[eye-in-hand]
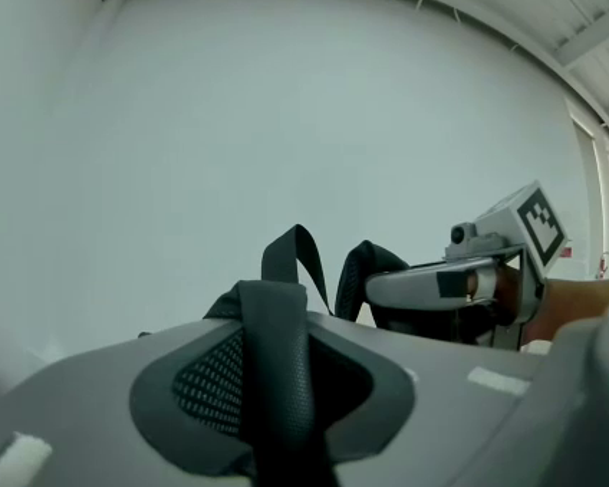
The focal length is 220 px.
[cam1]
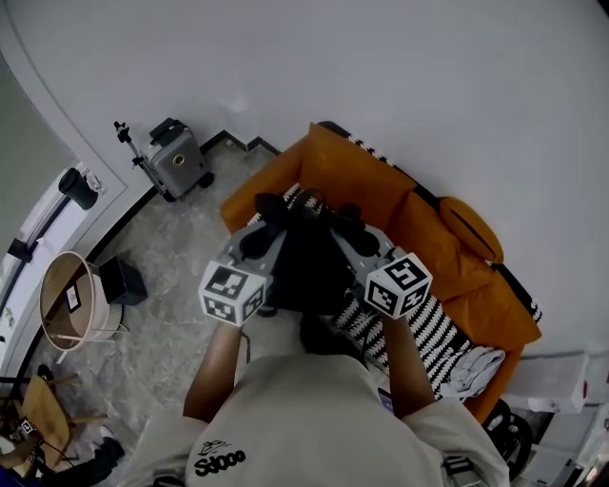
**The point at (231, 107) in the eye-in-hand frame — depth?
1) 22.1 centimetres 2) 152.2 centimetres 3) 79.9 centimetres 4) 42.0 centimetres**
3)

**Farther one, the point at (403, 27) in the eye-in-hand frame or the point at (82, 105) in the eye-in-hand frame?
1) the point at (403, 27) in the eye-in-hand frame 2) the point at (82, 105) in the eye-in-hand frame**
1)

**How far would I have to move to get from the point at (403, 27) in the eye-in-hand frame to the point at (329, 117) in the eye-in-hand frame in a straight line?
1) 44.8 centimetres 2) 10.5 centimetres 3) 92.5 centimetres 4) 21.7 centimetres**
3)

